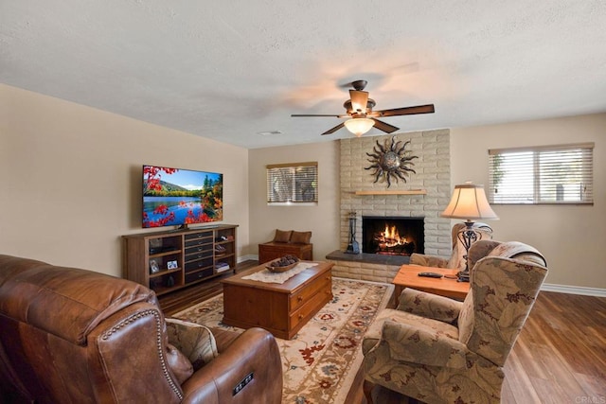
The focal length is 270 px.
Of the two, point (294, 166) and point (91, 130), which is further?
point (294, 166)

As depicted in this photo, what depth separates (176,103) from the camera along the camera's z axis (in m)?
3.21

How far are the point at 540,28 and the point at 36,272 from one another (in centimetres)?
301

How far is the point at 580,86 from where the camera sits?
2.78 m

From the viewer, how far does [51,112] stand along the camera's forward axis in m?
3.02

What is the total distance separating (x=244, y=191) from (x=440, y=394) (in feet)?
16.8

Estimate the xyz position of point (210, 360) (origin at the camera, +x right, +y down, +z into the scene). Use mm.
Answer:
(-411, 707, 1223)

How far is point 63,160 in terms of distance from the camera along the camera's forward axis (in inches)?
123

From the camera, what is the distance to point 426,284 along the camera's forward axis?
2.29 metres

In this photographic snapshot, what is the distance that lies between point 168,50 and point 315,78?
4.02ft

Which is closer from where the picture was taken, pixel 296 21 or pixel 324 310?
pixel 296 21

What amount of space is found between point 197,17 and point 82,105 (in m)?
2.50

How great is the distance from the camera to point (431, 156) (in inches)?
176

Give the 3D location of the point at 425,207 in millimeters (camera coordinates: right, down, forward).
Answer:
(2017, 93, 4523)

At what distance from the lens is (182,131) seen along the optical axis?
454 centimetres

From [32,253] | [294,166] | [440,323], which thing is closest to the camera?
[440,323]

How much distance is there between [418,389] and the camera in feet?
5.17

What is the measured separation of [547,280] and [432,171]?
2184 mm

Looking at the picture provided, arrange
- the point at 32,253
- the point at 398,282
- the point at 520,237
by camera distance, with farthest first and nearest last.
the point at 520,237
the point at 32,253
the point at 398,282

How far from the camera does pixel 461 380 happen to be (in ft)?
4.88

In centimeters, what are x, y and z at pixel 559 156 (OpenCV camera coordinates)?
(359, -64, 385)

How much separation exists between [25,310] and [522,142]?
5.29 meters

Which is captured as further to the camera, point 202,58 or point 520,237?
point 520,237
